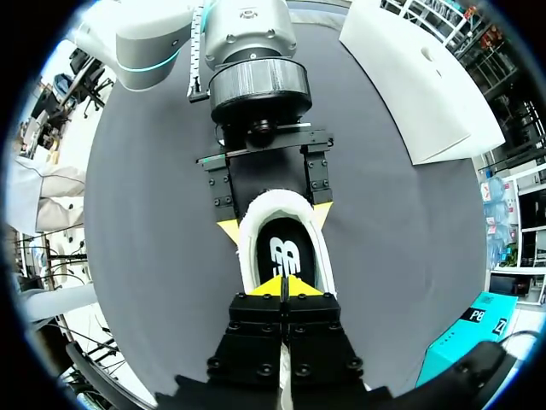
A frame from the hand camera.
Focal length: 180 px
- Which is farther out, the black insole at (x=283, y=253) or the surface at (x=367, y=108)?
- The surface at (x=367, y=108) sits farther back.
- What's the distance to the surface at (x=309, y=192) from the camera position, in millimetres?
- About 181 millimetres.
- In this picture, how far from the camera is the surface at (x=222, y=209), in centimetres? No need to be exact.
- Around 16 centimetres.
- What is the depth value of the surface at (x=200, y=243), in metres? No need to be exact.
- Maybe 0.21 metres.
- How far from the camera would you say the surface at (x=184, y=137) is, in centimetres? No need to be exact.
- 23 centimetres from the camera.
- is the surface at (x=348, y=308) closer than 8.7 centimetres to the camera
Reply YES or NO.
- NO
